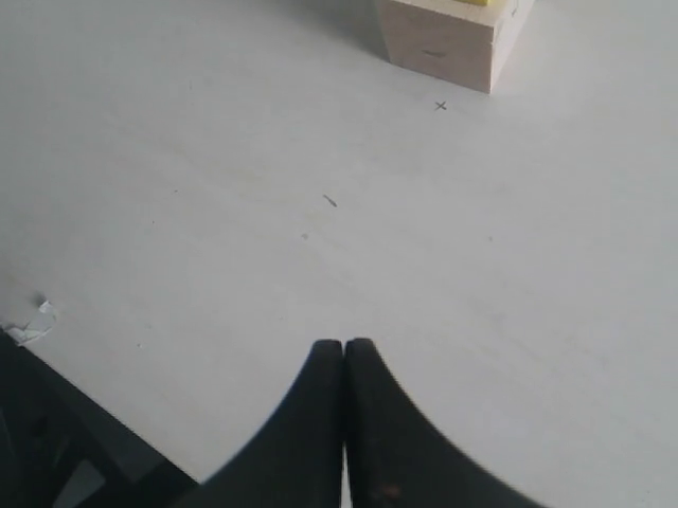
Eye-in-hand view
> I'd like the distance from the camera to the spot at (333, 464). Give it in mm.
71 millimeters
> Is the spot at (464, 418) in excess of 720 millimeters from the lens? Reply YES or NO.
NO
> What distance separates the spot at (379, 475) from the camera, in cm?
6.7 centimeters
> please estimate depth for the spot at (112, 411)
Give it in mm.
395 millimeters
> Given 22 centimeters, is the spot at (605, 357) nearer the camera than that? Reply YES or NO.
NO
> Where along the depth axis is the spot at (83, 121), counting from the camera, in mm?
466 millimeters
